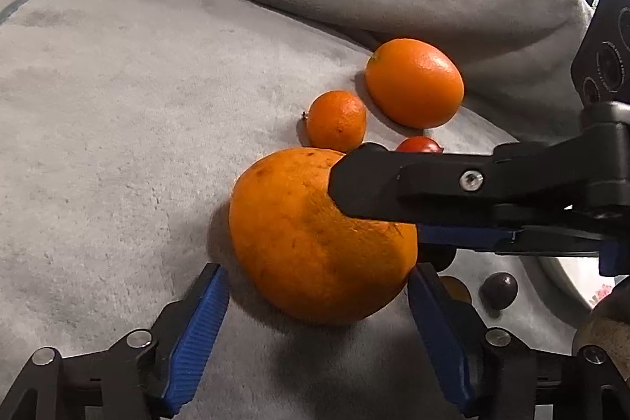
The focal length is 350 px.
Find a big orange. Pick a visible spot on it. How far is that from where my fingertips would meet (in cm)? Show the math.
Where the fingertips would meet: at (318, 270), depth ≈ 13.1 cm
Big orange: at (324, 266), depth ≈ 10.2 cm
Forward = object depth − fingertip depth = 10.2 − 13.1 = -2.9 cm
Right of the fingertips ≈ 0.2 cm
Down from the fingertips ≈ -0.8 cm
Straight-line distance = √(forward² + right² + down²) = √((-2.9)² + 0.2² + (-0.8)²) = 3.0 cm
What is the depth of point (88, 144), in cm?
12.6
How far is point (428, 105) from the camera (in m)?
0.23
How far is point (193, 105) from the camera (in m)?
0.17
